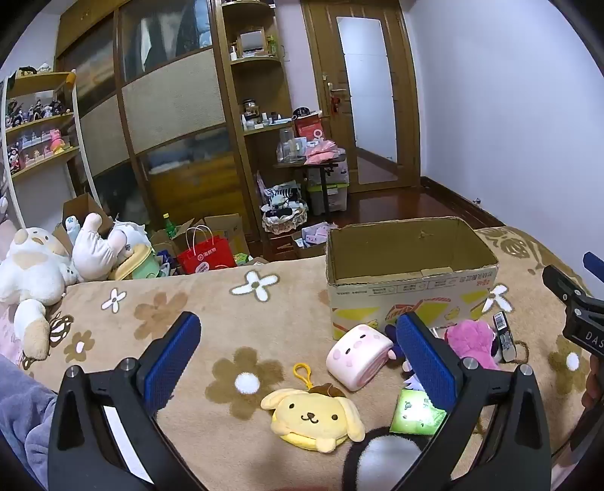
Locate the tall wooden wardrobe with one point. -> (x=170, y=113)
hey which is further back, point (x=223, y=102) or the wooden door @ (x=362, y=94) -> the wooden door @ (x=362, y=94)
